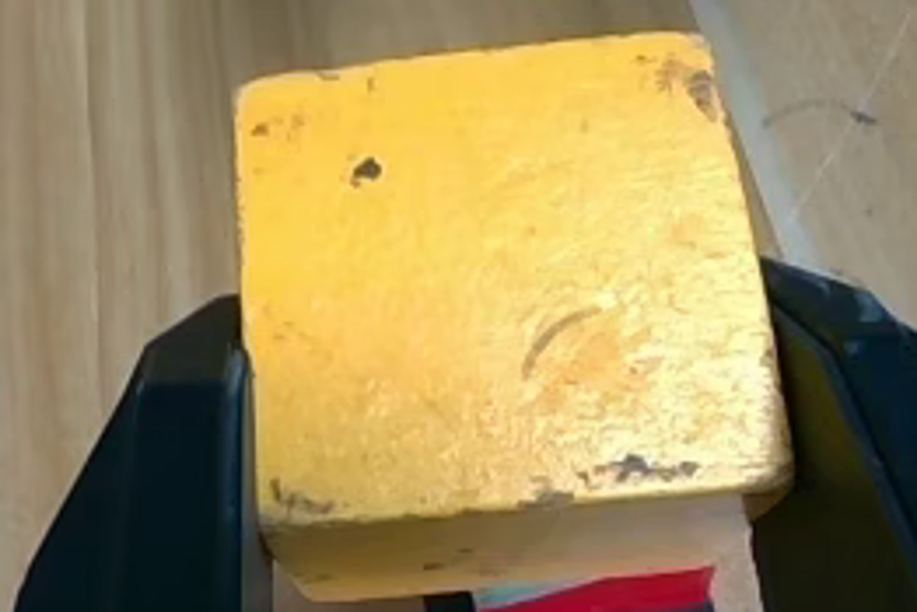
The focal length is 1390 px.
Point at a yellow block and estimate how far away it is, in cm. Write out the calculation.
Location: (502, 285)
Opposite edges: (480, 55), (534, 580)
Size in pixels = √((534 - 480)² + (580 - 55)²) = 528 px
True size ≈ 4.5 cm
Depth = focal length · true size / size in pixels = 1390 · 4.5 / 528 = 11.8 cm
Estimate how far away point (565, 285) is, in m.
0.108
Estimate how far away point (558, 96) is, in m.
0.115
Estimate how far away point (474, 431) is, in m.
0.104
